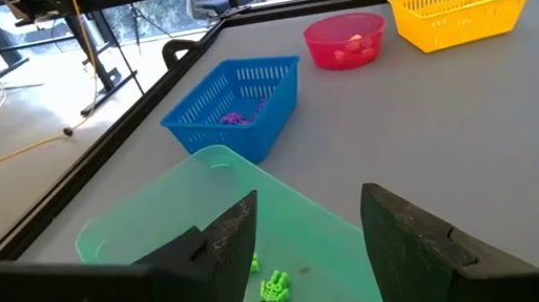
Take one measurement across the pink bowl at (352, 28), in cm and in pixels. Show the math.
Real size ≈ 10.3 cm
Opposite edges: (308, 49), (383, 34)
Apparent size = sqrt((383 - 308)^2 + (49 - 34)^2) = 76 px
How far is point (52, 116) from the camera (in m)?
2.657
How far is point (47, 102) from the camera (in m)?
2.955
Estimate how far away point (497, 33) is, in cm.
45.4
